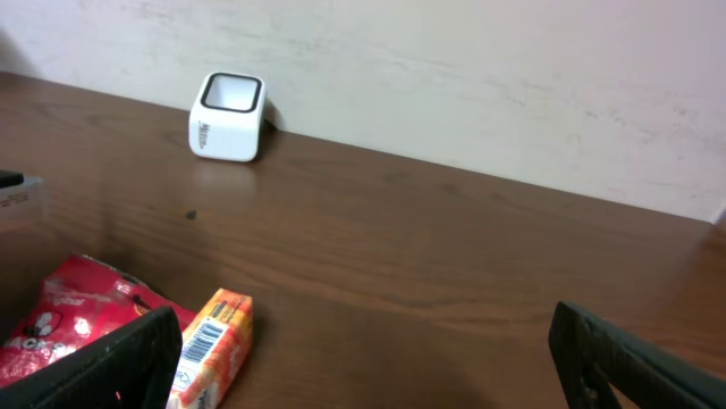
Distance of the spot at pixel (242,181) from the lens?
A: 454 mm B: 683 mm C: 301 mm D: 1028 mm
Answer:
A
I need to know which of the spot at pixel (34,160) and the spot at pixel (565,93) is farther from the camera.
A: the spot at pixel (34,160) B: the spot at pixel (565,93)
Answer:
B
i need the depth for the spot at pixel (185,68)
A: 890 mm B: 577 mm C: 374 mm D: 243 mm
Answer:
B
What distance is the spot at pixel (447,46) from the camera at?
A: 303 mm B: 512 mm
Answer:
B
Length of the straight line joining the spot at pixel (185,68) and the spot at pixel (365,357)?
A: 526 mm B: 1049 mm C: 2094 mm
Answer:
A
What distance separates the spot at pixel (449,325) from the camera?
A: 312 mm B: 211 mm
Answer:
A
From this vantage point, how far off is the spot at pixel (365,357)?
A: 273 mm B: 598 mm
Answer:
A
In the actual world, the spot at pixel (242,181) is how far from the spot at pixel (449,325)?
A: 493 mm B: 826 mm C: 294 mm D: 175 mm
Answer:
C
